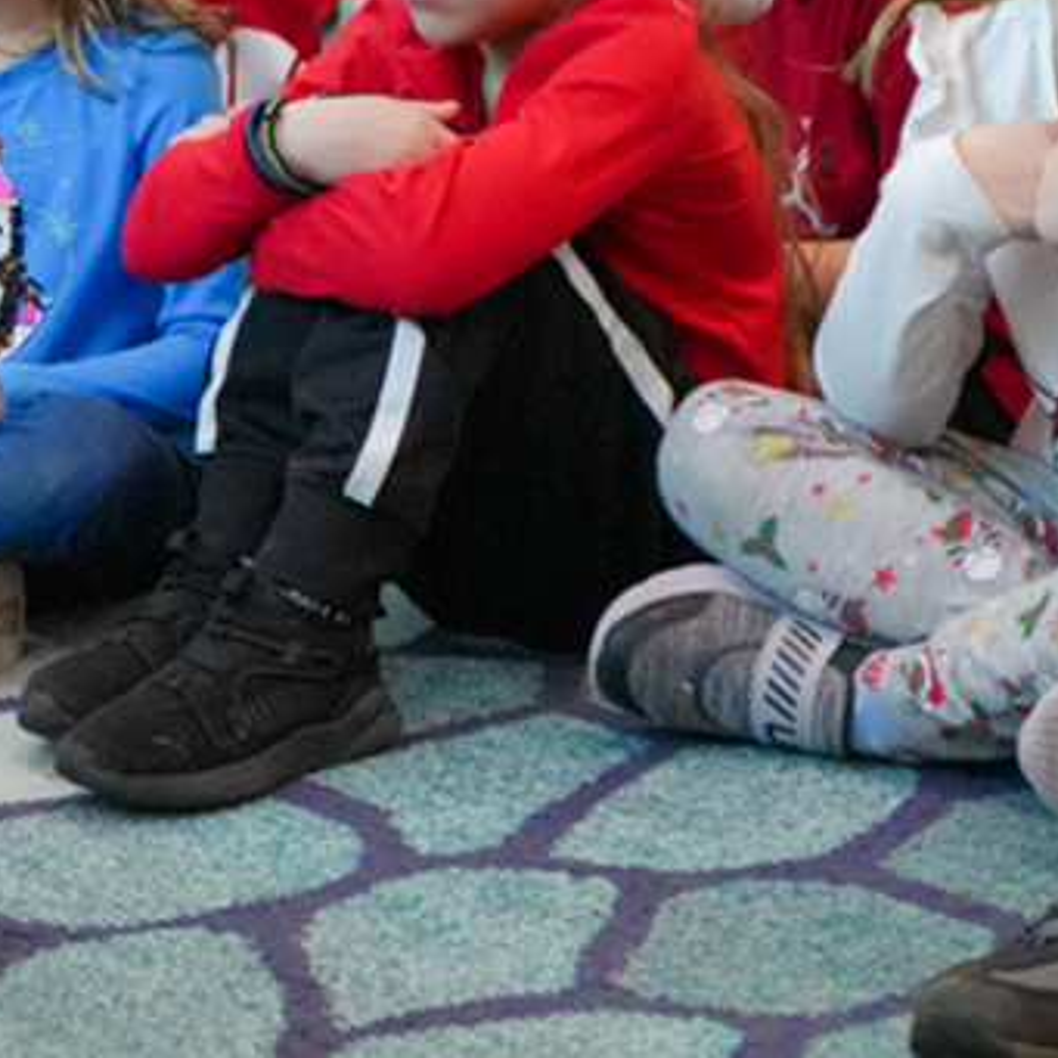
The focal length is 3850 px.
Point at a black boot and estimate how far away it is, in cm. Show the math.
Position in the image: (240, 705)
Opposite edges: (66, 777), (373, 650)
Span in pixels = sqrt((373 - 66)**2 + (777 - 650)**2) = 332 px
Real span ~ 19.3 cm
Distance from the camera = focal length * real span / span in pixels = 3850 * 19.3 / 332 = 223.8 cm
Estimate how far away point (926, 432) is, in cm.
232.1
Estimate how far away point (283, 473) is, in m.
2.35
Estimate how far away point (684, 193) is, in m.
2.40
